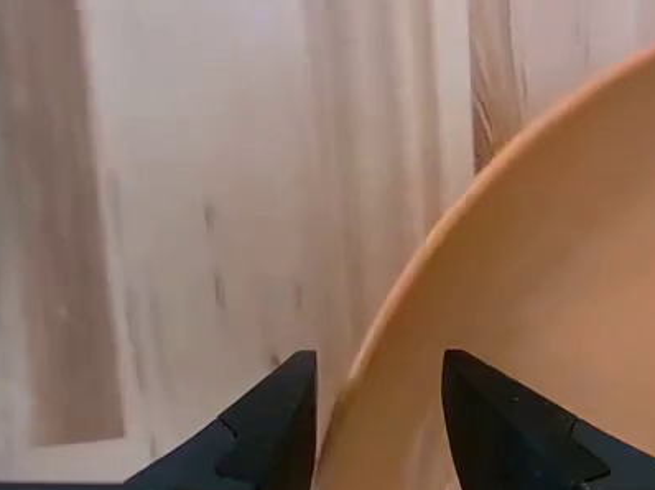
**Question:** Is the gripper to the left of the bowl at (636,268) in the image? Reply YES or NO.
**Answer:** YES.

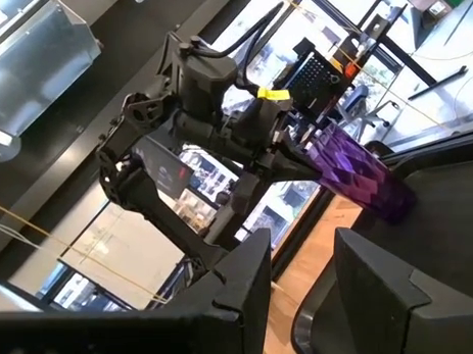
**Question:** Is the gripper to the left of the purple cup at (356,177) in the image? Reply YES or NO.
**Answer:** YES.

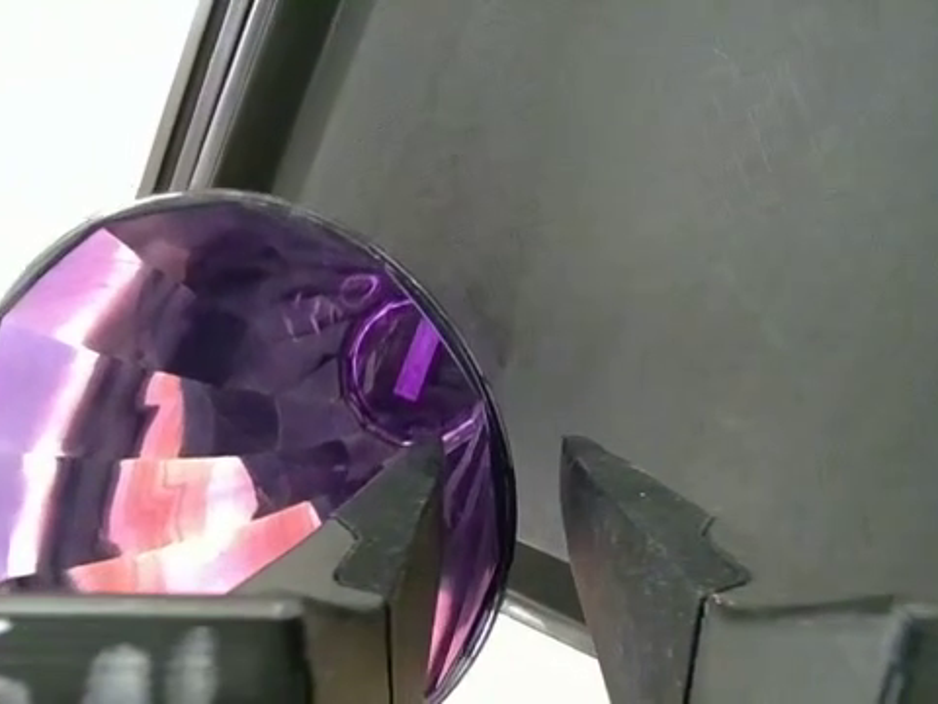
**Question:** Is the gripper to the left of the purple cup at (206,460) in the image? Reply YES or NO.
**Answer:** NO.

